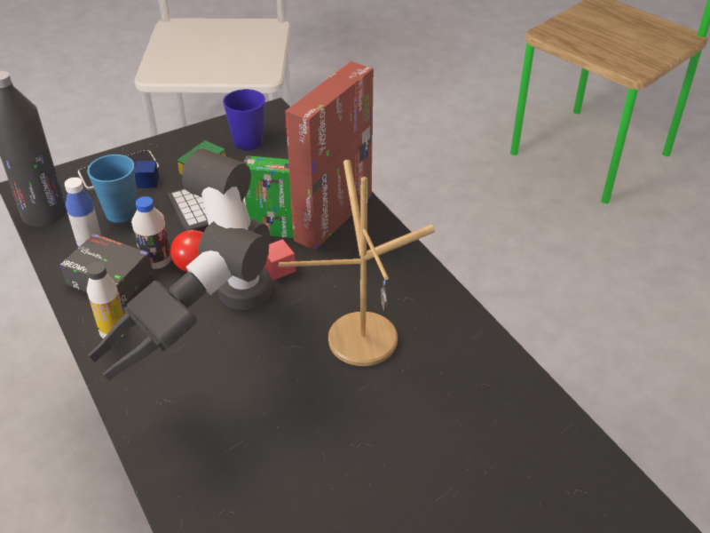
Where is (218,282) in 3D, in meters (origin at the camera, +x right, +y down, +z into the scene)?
(-0.202, 0.024, 1.270)

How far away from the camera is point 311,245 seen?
163.5cm

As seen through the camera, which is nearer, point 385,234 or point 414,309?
point 414,309

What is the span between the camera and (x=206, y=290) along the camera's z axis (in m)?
1.28

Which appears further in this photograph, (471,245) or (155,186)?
(471,245)

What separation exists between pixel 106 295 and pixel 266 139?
638 millimetres

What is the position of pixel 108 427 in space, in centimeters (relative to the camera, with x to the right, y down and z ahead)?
(-38.3, 25.1, 133.6)

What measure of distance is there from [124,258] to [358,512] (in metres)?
0.64

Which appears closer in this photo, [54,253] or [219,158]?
[219,158]

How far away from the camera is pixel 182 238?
5.106ft

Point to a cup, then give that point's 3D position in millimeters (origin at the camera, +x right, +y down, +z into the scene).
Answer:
(115, 191), at (-456, -143, 1635)

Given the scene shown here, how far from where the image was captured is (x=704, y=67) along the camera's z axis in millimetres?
3475

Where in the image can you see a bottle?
(81, 211)

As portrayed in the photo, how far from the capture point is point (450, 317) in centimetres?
150.8

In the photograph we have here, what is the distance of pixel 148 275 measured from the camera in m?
1.58

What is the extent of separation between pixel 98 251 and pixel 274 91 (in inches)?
43.54

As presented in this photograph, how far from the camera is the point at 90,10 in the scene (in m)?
3.85

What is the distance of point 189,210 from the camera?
1698 millimetres

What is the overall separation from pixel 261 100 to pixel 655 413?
1.27 m
